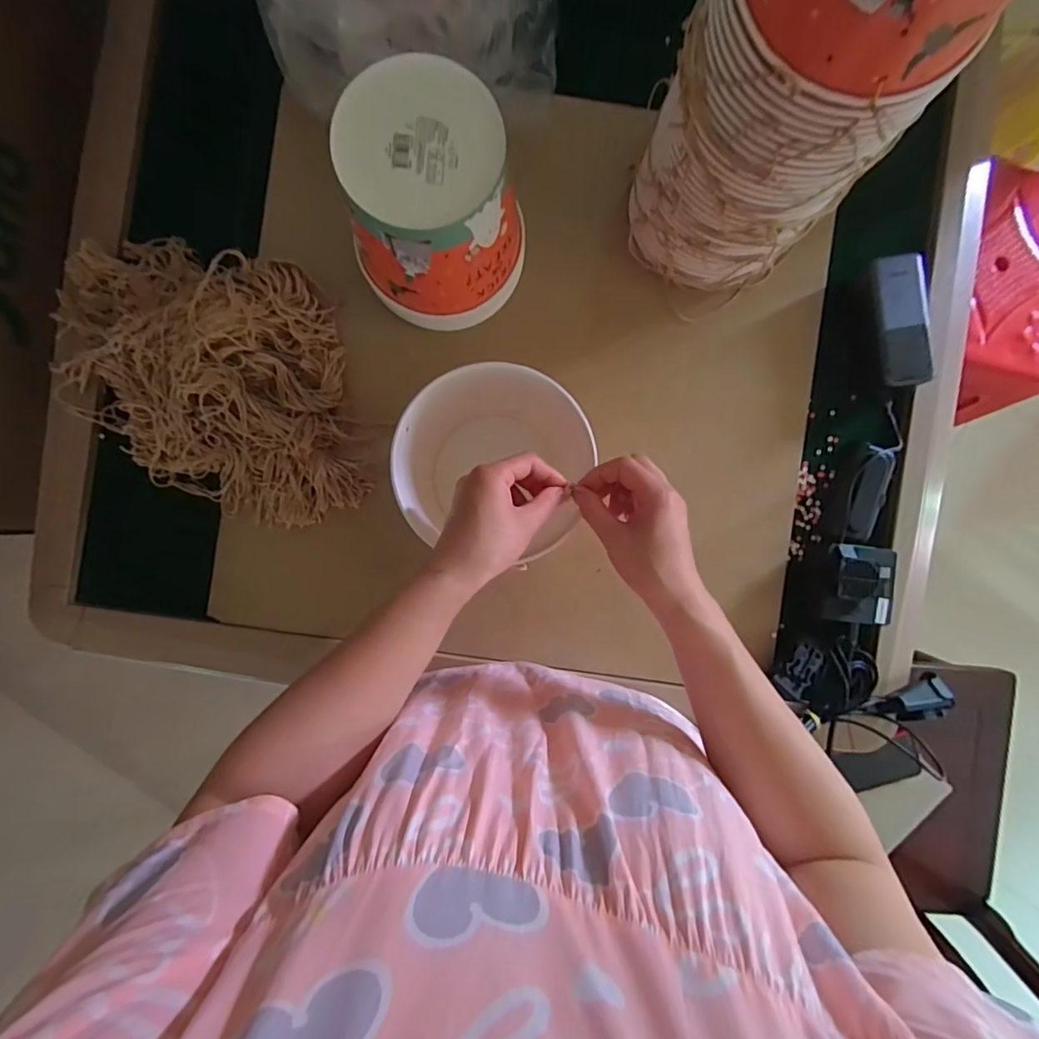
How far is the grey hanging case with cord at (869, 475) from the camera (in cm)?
56.1
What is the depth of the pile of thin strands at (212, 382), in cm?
51.2
